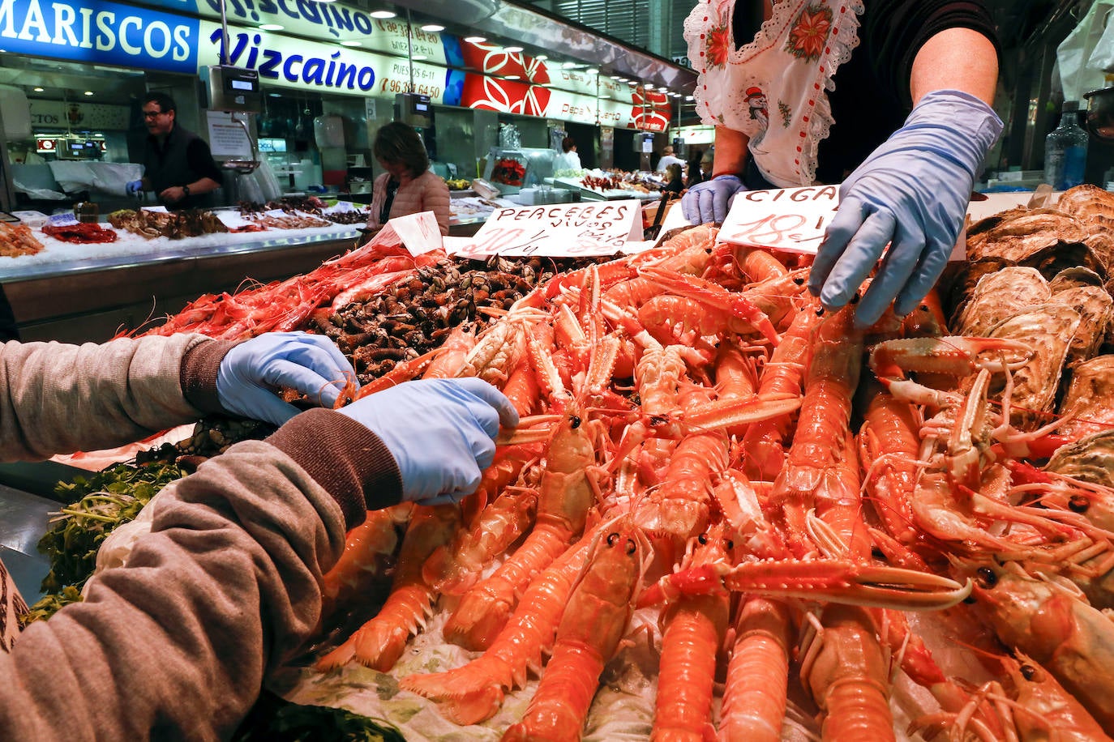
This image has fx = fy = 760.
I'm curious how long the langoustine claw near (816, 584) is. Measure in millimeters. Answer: approx. 148 mm
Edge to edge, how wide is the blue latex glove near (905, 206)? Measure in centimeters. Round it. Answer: approx. 9 cm
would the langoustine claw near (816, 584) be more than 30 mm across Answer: no
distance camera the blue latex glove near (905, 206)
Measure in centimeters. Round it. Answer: approx. 53 cm
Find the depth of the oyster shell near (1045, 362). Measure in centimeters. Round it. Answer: approx. 52 cm
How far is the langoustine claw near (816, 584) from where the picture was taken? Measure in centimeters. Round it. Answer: approx. 36 cm
